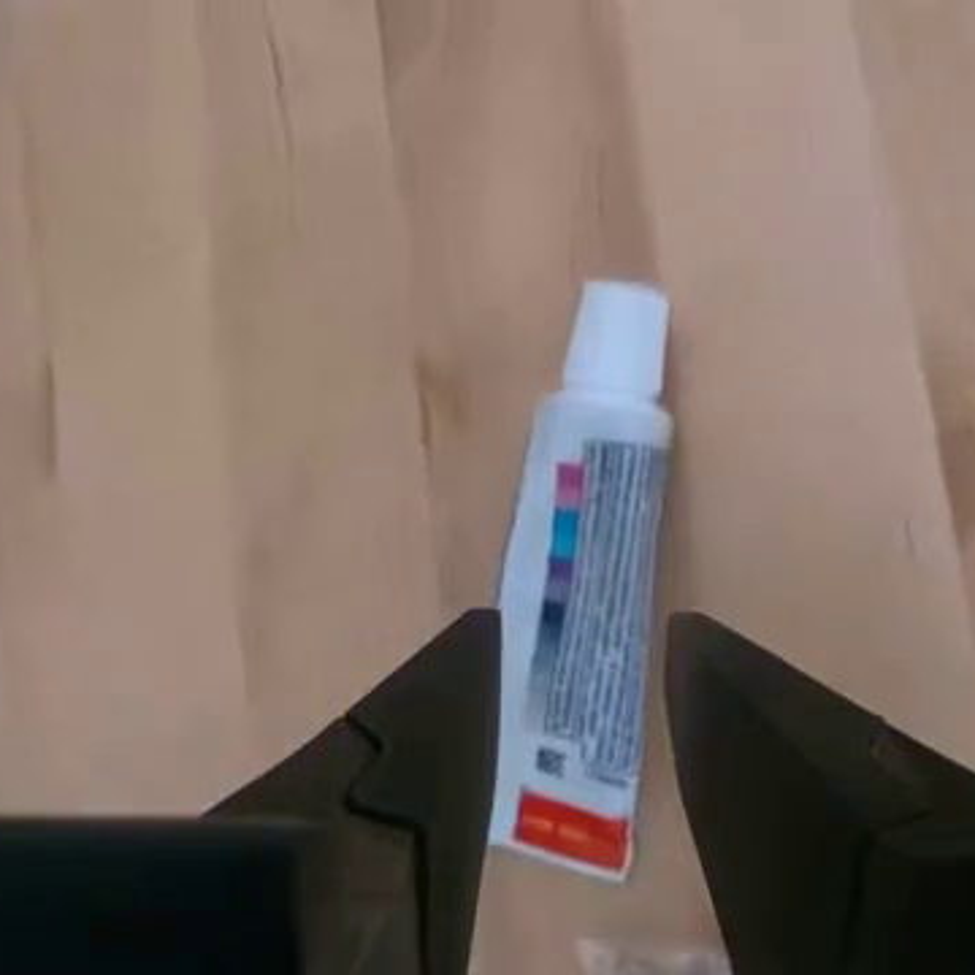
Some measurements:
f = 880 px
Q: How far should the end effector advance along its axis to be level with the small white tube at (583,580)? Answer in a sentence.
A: Measured along the approach axis, the fingertips are short of the small white tube at (583,580) by 3.7 centimeters.
